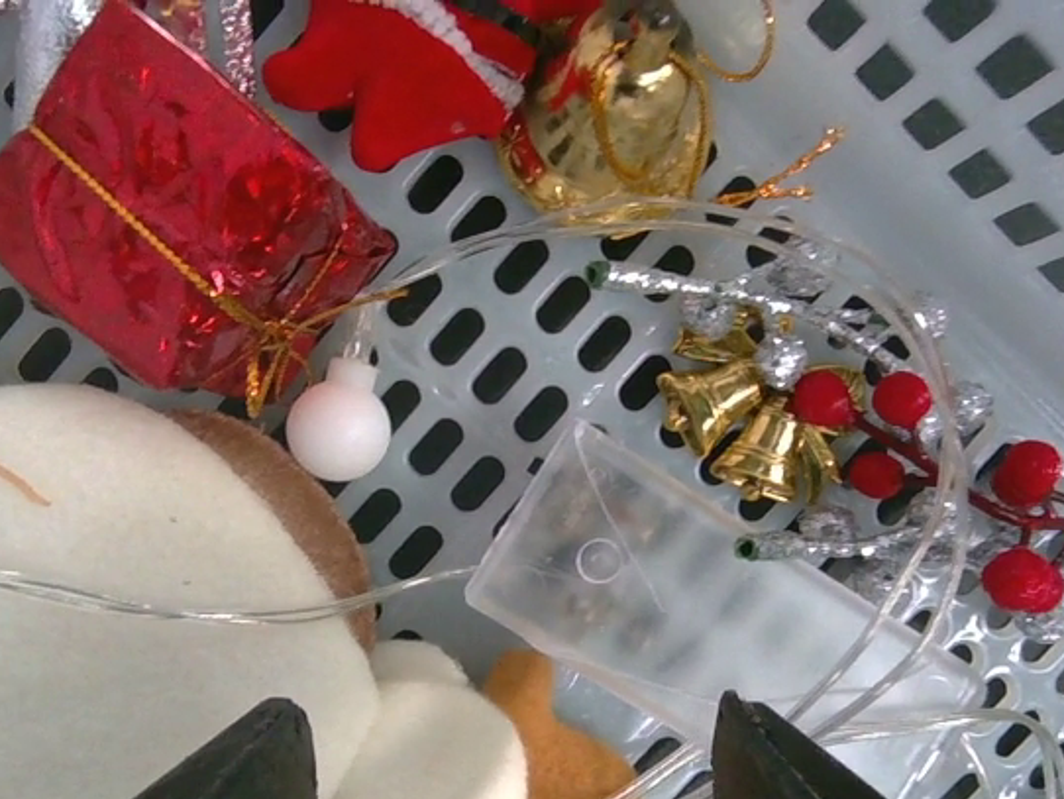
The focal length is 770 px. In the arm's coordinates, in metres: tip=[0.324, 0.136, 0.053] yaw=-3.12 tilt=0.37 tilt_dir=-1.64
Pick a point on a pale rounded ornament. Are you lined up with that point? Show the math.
Pale rounded ornament: pixel (340, 421)
Going straight down, the gripper lands at: (515, 659)
Gap right in the image ~ -0.026 m
Gap up in the image ~ 0.040 m
Image right, in the arm's axes = (cos(yaw), sin(yaw)) = (cos(-3.12), sin(-3.12)) = (-1.000, -0.022)
Image up, in the arm's axes = (-sin(yaw), cos(yaw)) = (0.022, -1.000)
Move = gap right * image right + gap up * image up = -0.026 * (-1.000, -0.022) + 0.040 * (0.022, -1.000) = (0.027, -0.039) m
Goal = tip + move = (0.324, 0.136) + (0.027, -0.039) = (0.351, 0.097) m
Distance to move = sqrt(0.027**2 + (-0.039)**2) = 0.047 m
Lined up (within 0.02 m)? 0.047 >= 0.02, so no
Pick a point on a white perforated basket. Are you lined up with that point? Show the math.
White perforated basket: pixel (986, 171)
Going straight down, the gripper lands at: (515, 659)
Gap right in the image ~ 0.068 m
Gap up in the image ~ 0.077 m
Image right, in the arm's axes = (cos(yaw), sin(yaw)) = (cos(-3.12), sin(-3.12)) = (-1.000, -0.022)
Image up, in the arm's axes = (-sin(yaw), cos(yaw)) = (0.022, -1.000)
Move = gap right * image right + gap up * image up = 0.068 * (-1.000, -0.022) + 0.077 * (0.022, -1.000) = (-0.066, -0.078) m
Goal = tip + move = (0.324, 0.136) + (-0.066, -0.078) = (0.258, 0.058) m
Distance to move = sqrt((-0.066)**2 + (-0.078)**2) = 0.102 m
Lined up (within 0.02 m)? 0.102 >= 0.02, so no
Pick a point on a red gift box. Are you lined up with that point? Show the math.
Red gift box: pixel (156, 211)
Going straight down, the gripper lands at: (515, 659)
Gap right in the image ~ -0.043 m
Gap up in the image ~ 0.064 m
Image right, in the arm's axes = (cos(yaw), sin(yaw)) = (cos(-3.12), sin(-3.12)) = (-1.000, -0.022)
Image up, in the arm's axes = (-sin(yaw), cos(yaw)) = (0.022, -1.000)
Move = gap right * image right + gap up * image up = -0.043 * (-1.000, -0.022) + 0.064 * (0.022, -1.000) = (0.044, -0.063) m
Goal = tip + move = (0.324, 0.136) + (0.044, -0.063) = (0.368, 0.073) m
Distance to move = sqrt(0.044**2 + (-0.063)**2) = 0.077 m
Lined up (within 0.02 m)? 0.077 >= 0.02, so no
